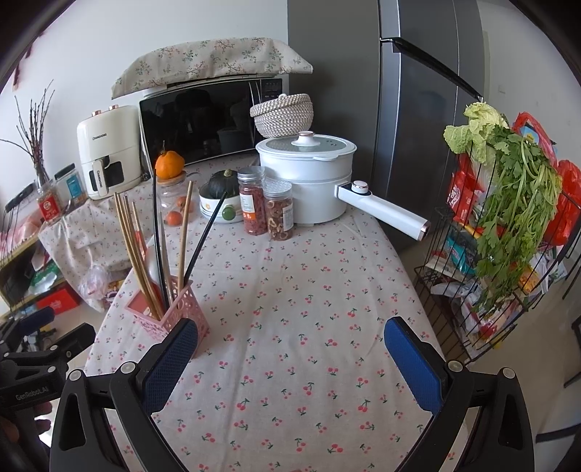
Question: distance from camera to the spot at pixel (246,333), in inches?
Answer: The camera is 12.5 inches from the spot at pixel (246,333).

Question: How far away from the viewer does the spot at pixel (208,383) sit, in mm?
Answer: Approximately 250 millimetres.

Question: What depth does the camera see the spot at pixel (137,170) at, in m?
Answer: Roughly 0.578 metres from the viewpoint.

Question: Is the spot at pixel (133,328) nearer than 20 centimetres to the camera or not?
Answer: No.

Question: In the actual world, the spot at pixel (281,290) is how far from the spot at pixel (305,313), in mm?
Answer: It's about 64 millimetres.

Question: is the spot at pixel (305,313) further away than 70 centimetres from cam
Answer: No.

